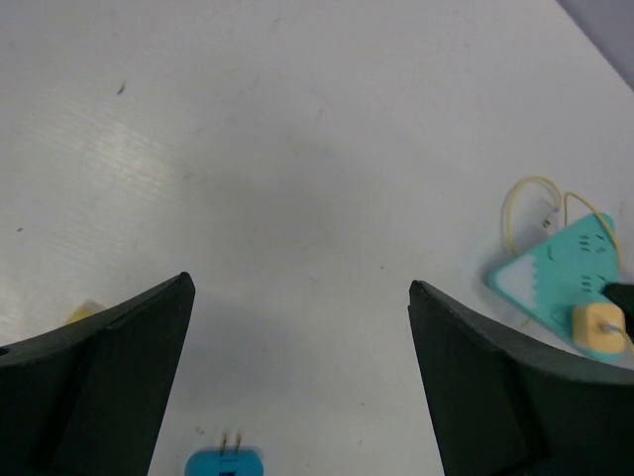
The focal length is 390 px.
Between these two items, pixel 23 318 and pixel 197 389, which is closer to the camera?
pixel 23 318

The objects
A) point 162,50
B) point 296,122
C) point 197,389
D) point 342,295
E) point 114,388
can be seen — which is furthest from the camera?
point 342,295

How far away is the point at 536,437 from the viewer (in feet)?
0.209

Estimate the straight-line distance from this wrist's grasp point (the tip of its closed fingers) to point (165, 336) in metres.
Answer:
0.051

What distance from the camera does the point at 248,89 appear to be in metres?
0.331

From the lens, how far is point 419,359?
0.442ft

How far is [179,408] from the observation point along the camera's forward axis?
318 millimetres

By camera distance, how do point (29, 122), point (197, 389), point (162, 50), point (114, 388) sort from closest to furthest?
point (114, 388) → point (29, 122) → point (162, 50) → point (197, 389)

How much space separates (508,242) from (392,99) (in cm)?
23.0

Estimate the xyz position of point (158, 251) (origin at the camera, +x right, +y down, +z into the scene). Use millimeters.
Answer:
(-124, 9, 306)

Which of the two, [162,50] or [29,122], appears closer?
[29,122]

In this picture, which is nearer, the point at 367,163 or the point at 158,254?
the point at 158,254

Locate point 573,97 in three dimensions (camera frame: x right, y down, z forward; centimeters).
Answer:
(34.5, -19.1, 51.3)

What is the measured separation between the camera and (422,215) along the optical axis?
41.6 cm

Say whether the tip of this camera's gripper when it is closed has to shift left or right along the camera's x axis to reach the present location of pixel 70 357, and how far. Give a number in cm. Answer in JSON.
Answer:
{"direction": "left", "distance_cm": 4.3}

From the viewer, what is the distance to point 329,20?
36.0 cm

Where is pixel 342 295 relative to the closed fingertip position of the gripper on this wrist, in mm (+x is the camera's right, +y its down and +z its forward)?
(32, 35, 229)

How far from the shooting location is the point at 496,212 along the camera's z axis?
0.463m

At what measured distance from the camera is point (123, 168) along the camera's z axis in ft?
0.961

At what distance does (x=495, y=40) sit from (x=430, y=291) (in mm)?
444

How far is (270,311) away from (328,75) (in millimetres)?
224

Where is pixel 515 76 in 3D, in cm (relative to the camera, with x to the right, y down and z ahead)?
(24.3, -19.8, 46.6)

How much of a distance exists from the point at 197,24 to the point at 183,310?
0.267 meters

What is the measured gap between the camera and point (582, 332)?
15.15 inches

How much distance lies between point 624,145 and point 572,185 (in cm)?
13.7

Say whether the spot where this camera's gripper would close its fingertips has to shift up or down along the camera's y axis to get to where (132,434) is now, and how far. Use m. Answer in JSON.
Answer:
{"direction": "down", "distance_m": 0.034}

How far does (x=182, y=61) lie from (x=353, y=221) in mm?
202
